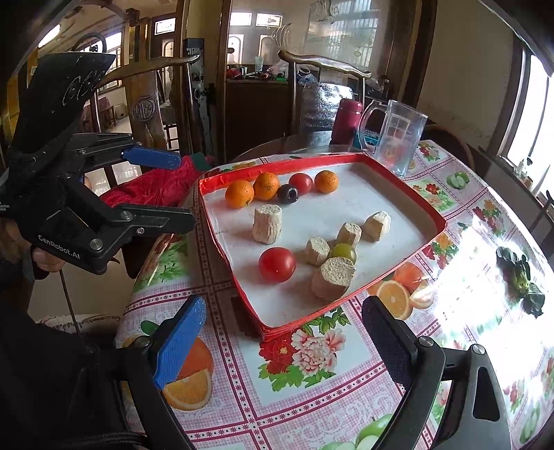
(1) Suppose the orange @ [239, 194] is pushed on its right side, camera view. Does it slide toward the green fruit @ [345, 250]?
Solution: No.
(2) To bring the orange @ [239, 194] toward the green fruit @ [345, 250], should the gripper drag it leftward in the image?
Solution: No.
